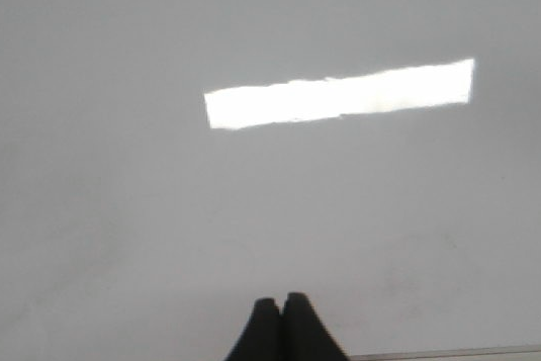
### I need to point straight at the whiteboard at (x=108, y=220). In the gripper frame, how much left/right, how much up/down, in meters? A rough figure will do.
left 0.09 m, then down 0.03 m

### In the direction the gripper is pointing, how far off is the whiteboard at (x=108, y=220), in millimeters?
approx. 148 mm

